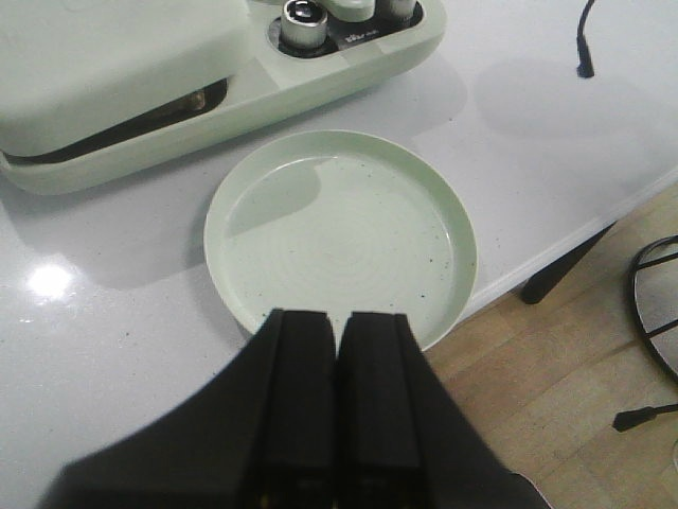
Q1. The spot at (77, 305) is how far from the camera? (Unit: inches) Number only.
A1. 12.7

Q2. the depth at the spot at (270, 337)? (Unit: inches) Number only.
A2. 3.9

Q3. Could you work out the distance between the spot at (270, 337) and the spot at (77, 305)? (Unit: inches) Number only.
A3. 10.6

Q4. depth check: the spot at (377, 395) beyond the spot at (622, 315)? True or false?
A4. false

Q5. Say the depth of the spot at (269, 31). (Unit: inches) Number only.
A5. 15.2

